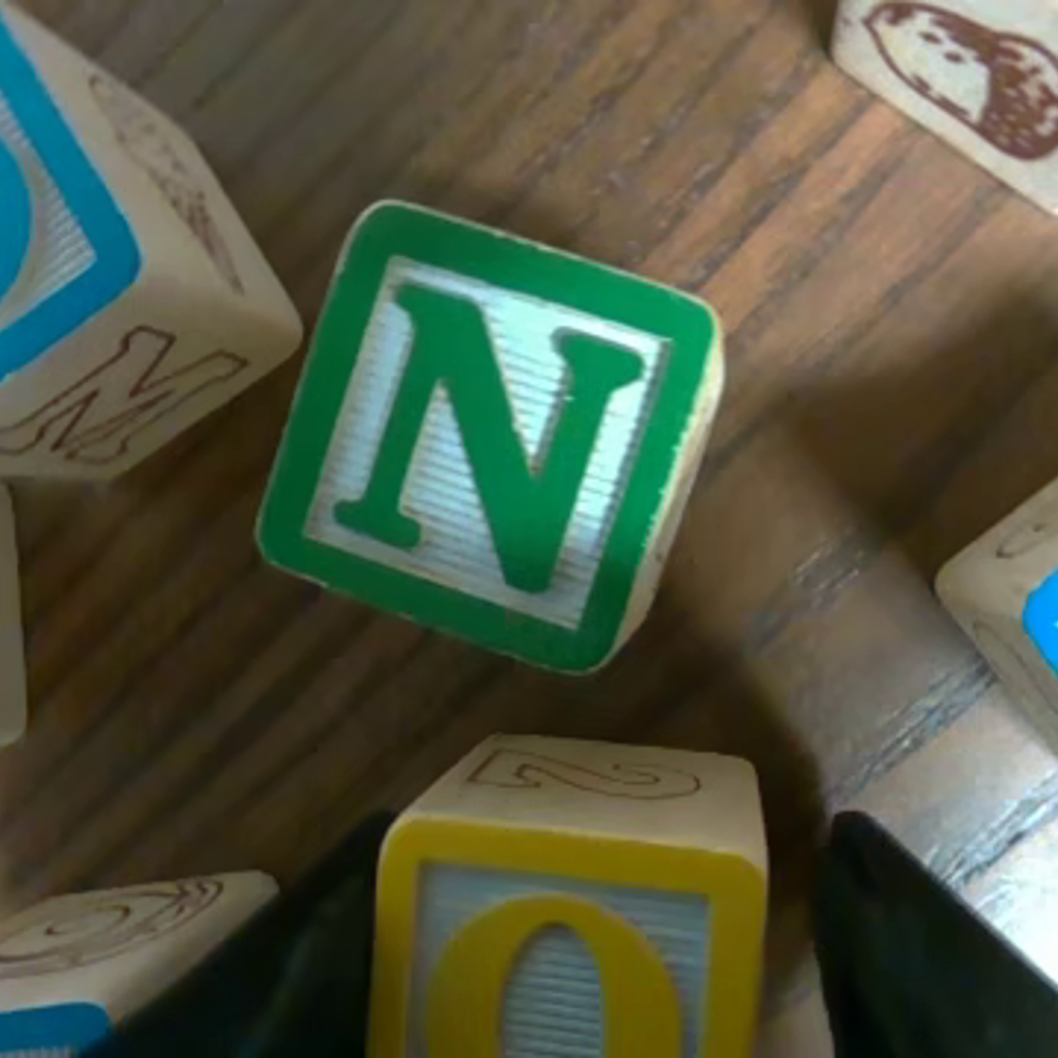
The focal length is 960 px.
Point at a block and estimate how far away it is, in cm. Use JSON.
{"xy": [512, 383], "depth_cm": 7.2}
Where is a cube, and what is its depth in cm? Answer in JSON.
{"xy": [577, 856], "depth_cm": 7.0}
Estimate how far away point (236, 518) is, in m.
0.106
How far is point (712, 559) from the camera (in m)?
0.100
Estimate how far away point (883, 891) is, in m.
0.076
